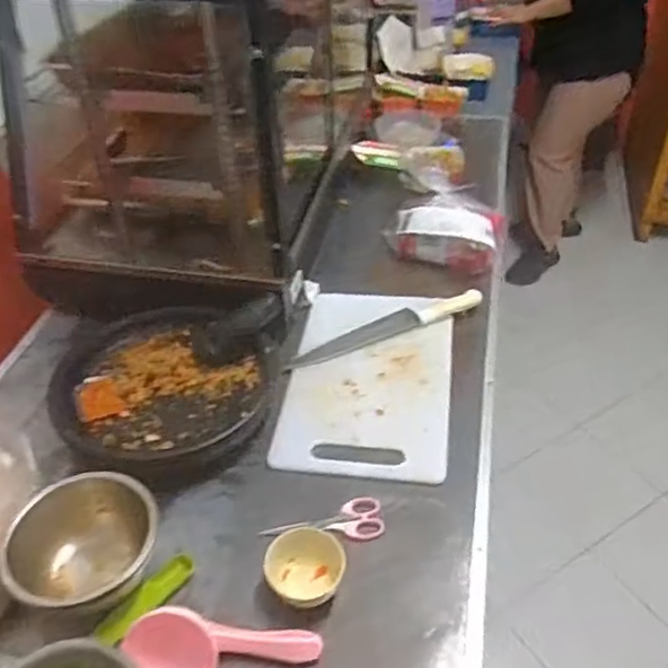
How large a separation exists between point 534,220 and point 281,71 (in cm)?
125.3

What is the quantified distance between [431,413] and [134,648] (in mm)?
513

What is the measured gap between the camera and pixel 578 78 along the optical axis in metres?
2.327

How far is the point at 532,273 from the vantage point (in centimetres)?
261.3

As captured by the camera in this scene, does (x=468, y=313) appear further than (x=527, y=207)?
No

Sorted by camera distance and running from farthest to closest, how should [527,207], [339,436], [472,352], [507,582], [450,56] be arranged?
[527,207]
[450,56]
[507,582]
[472,352]
[339,436]

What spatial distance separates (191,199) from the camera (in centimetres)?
106.0

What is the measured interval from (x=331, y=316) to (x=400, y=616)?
1.785 ft

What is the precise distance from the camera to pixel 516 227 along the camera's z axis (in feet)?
8.509

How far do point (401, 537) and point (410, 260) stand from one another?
0.620 meters

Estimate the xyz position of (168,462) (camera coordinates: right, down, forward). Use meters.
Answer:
(-0.230, 0.178, 0.943)

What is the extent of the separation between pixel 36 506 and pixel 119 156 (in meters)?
0.555

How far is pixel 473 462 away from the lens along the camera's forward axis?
94.0cm

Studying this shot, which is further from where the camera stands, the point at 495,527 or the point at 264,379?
the point at 495,527

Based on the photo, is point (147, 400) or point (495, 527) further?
point (495, 527)

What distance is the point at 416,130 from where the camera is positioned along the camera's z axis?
5.737 feet

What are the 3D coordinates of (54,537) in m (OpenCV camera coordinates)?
(-0.334, 0.243, 0.811)

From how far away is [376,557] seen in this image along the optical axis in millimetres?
846

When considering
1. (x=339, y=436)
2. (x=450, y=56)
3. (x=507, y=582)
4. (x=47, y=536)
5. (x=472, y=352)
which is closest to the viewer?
(x=47, y=536)

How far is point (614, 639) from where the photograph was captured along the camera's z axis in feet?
5.410

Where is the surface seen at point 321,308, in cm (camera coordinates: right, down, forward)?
(-2.3, -4.5, 120.6)

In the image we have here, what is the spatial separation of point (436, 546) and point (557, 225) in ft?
6.533

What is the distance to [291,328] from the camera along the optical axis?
119.8 cm
